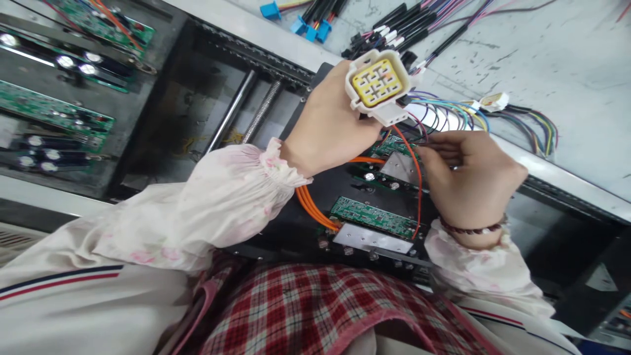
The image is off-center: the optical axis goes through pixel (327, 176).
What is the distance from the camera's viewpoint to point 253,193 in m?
0.107

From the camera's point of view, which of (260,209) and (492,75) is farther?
(492,75)

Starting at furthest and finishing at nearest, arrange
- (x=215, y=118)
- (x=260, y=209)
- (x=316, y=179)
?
(x=215, y=118), (x=316, y=179), (x=260, y=209)

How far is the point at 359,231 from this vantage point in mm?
208

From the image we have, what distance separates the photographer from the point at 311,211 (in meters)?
0.205

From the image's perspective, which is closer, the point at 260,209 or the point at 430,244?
the point at 260,209

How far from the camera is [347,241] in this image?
0.206 metres

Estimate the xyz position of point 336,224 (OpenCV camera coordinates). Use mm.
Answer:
(13, 90, 217)

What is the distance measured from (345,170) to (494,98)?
255 mm

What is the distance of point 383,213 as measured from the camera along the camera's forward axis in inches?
9.45

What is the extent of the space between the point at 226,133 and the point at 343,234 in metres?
0.307

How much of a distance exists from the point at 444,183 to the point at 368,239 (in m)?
0.135

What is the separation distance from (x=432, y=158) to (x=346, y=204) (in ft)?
0.439

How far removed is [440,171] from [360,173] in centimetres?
9.4

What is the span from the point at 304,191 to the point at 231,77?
0.304 meters

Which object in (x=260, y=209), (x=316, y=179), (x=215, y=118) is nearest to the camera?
(x=260, y=209)

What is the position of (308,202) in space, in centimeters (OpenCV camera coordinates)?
(-2.6, 4.5, 20.3)

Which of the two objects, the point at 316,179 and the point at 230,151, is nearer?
the point at 230,151

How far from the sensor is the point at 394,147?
22.1 cm

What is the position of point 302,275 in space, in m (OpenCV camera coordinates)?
(-0.027, 0.142, 0.166)

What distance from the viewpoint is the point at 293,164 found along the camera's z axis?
0.111 metres

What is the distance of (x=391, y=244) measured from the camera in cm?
21.6

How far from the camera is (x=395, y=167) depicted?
0.195 metres
